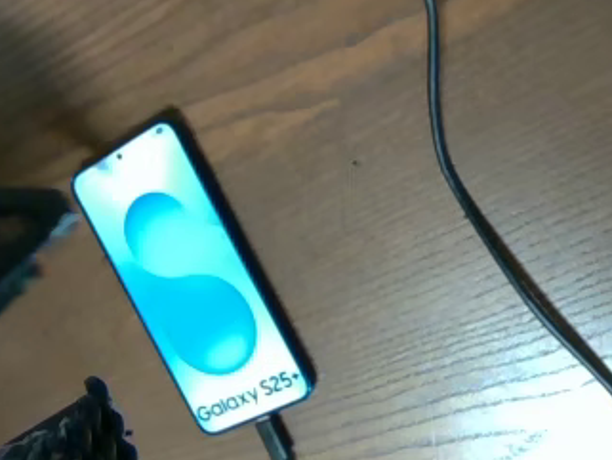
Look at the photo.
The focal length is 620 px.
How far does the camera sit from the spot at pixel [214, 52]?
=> ~31.0cm
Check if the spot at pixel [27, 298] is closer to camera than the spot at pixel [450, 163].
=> nope
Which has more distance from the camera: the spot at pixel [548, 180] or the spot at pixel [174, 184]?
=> the spot at pixel [174, 184]
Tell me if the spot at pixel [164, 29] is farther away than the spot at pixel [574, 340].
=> yep
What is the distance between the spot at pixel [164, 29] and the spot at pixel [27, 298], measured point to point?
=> ~17.9cm
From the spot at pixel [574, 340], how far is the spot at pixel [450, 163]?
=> ~9.9cm
